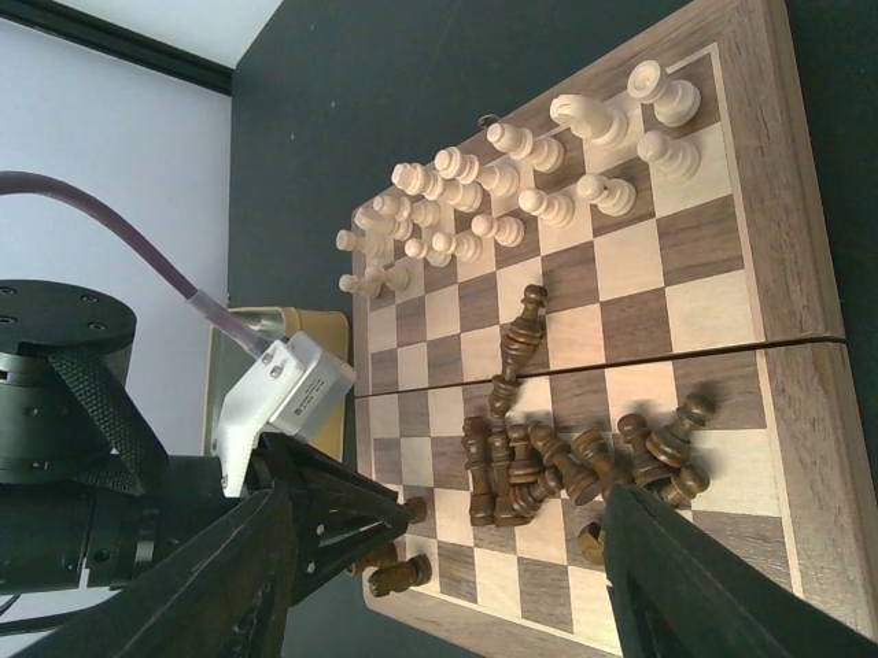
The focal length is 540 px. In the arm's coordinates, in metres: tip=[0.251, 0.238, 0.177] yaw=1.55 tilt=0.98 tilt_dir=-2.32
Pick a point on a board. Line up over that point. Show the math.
Board: pixel (718, 263)
Spot straight below the gripper: (752, 459)
Error right in the image: about -0.007 m
Error up in the image: about 0.073 m
Image right, in the arm's axes = (cos(yaw), sin(yaw)) = (cos(1.55), sin(1.55)) = (0.021, 1.000)
Image up, in the arm's axes = (-sin(yaw), cos(yaw)) = (-1.000, 0.021)
Move = error right * image right + error up * image up = -0.007 * (0.021, 1.000) + 0.073 * (-1.000, 0.021) = (-0.073, -0.005) m
New position = tip + move = (0.251, 0.238) + (-0.073, -0.005) = (0.178, 0.233) m
Distance to move = sqrt((-0.073)^2 + (-0.005)^2) = 0.073 m
Lined up before moving (within 0.02 m)? 0.073 >= 0.02, so no
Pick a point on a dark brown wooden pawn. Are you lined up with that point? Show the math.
Dark brown wooden pawn: pixel (406, 575)
Spot straight below the gripper: (752, 459)
Error right in the image: about -0.182 m
Error up in the image: about -0.078 m
Image right, in the arm's axes = (cos(yaw), sin(yaw)) = (cos(1.55), sin(1.55)) = (0.021, 1.000)
Image up, in the arm's axes = (-sin(yaw), cos(yaw)) = (-1.000, 0.021)
Move = error right * image right + error up * image up = -0.182 * (0.021, 1.000) + (-0.078) * (-1.000, 0.021) = (0.074, -0.184) m
New position = tip + move = (0.251, 0.238) + (0.074, -0.184) = (0.325, 0.054) m
Distance to move = sqrt(0.074^2 + (-0.184)^2) = 0.198 m
Lined up (within 0.02 m)? 0.198 >= 0.02, so no
